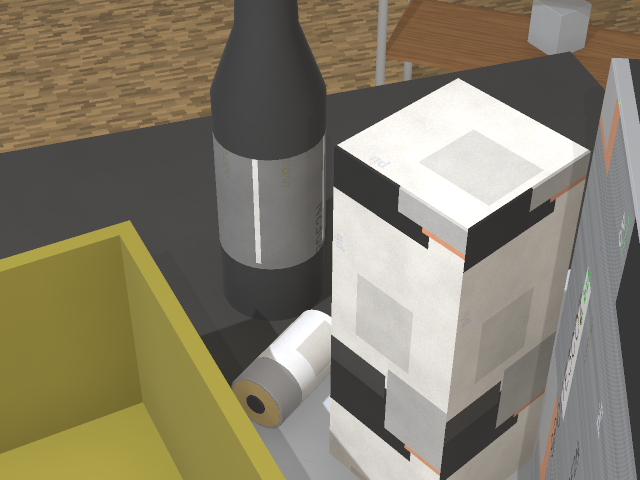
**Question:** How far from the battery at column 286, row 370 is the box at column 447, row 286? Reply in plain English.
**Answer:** The vector from the box at column 447, row 286 to the battery at column 286, row 370 has a length of 16.5 centimeters.

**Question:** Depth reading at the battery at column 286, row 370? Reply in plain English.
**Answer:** The depth of the battery at column 286, row 370 is 60.6 centimeters.

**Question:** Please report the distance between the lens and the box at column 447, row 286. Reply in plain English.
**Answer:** The distance between the lens and the box at column 447, row 286 is 46.3 centimeters.

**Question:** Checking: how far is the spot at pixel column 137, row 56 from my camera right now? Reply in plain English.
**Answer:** The spot at pixel column 137, row 56 is at a depth of 252.8 centimeters.

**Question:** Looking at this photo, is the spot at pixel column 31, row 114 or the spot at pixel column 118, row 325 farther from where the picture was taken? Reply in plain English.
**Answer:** As for the spot at pixel column 31, row 114 and the spot at pixel column 118, row 325, the farther away is the spot at pixel column 31, row 114.

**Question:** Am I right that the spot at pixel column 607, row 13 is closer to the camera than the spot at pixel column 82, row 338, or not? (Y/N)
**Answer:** N

